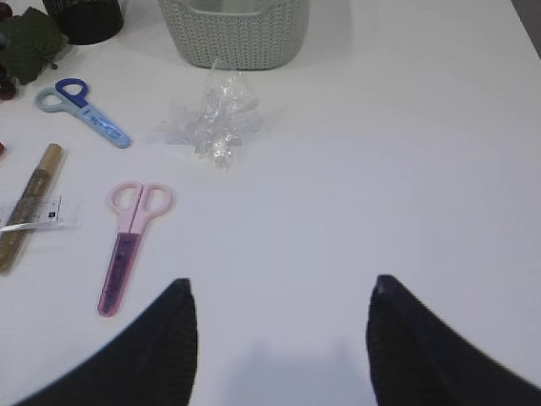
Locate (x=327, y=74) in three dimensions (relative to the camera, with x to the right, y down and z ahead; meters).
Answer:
(0.063, -0.143, 0.515)

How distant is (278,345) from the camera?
0.340 meters

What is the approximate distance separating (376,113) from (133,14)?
0.329 m

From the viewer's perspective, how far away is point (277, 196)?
1.373 feet

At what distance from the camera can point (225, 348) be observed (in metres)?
0.340

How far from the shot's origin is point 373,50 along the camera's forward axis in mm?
539

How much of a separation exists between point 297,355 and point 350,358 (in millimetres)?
37

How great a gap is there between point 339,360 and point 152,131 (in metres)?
0.279

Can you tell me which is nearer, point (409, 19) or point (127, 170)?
point (127, 170)

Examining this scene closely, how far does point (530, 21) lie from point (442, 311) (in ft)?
3.964

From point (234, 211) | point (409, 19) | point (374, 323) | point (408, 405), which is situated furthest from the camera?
point (409, 19)

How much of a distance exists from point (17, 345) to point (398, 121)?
0.383m

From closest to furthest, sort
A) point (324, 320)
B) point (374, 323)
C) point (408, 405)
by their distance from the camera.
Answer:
1. point (408, 405)
2. point (374, 323)
3. point (324, 320)

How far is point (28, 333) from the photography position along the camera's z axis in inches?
13.68

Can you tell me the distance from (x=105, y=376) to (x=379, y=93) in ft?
1.528

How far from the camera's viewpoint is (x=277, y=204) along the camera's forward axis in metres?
0.414

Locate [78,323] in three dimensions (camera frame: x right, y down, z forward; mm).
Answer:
(-140, 88, 352)

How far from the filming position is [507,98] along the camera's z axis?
48.9cm

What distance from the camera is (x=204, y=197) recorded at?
1.371 feet

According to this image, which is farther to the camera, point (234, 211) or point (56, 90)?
point (56, 90)

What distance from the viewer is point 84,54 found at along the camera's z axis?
53.7cm

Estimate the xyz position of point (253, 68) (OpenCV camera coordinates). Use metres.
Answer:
(-0.018, -0.149, 0.515)

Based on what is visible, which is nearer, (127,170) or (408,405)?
(408,405)
